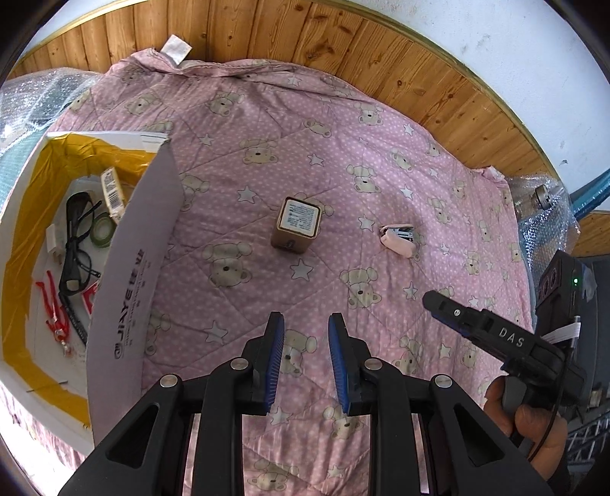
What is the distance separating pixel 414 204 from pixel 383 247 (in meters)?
0.129

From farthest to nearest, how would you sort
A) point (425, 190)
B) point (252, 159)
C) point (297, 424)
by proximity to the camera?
point (425, 190) > point (252, 159) > point (297, 424)

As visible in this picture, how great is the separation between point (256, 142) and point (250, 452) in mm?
441

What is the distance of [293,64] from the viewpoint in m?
0.335

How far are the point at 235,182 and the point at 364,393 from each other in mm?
305

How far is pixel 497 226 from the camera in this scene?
0.458 meters

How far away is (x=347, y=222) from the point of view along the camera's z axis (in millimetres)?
334

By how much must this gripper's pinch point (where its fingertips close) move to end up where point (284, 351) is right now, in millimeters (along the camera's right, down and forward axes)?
(-24, 75, 131)

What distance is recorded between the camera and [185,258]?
26.0cm

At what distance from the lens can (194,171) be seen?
0.294 metres

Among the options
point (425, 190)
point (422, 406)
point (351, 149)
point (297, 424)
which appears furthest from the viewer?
point (425, 190)

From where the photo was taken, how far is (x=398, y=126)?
15.59 inches

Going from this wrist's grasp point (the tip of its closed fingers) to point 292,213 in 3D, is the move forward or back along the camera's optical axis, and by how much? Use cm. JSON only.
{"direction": "forward", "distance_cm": 13.3}

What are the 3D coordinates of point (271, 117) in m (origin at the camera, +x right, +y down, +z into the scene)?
(-0.056, -0.236, 0.339)

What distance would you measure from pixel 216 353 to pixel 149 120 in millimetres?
380

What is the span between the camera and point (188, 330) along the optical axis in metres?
0.237

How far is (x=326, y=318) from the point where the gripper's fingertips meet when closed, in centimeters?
16.2

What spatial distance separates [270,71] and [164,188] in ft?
1.098

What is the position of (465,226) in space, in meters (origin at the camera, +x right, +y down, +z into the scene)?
(0.349, -0.070, 0.420)

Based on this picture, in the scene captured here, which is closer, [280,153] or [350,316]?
[350,316]

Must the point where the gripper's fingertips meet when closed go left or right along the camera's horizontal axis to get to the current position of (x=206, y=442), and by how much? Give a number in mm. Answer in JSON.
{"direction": "left", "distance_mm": 25}

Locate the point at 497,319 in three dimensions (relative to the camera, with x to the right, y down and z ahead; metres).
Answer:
(0.133, 0.042, 0.117)

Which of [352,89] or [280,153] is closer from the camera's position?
[280,153]

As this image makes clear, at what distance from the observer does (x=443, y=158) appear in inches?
17.85

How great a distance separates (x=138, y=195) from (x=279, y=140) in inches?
10.30

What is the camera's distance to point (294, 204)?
0.876ft

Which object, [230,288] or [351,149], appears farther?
[351,149]
